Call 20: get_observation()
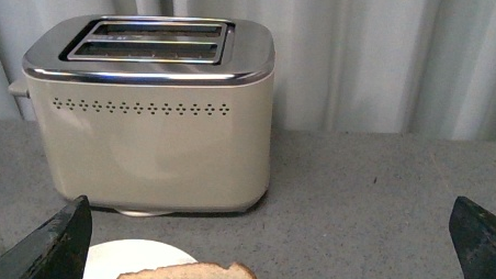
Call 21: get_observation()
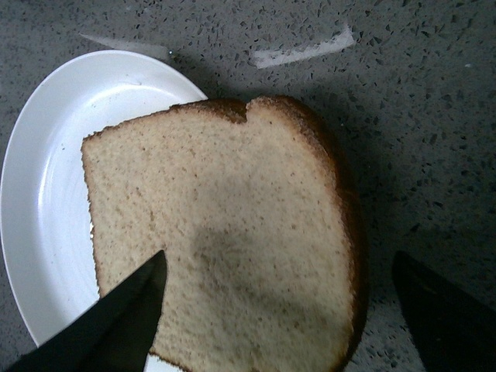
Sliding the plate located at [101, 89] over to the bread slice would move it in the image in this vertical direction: down.
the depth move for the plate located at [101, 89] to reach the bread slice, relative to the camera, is closer
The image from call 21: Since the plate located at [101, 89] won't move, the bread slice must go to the left in the image to meet it.
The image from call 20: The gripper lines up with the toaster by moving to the left.
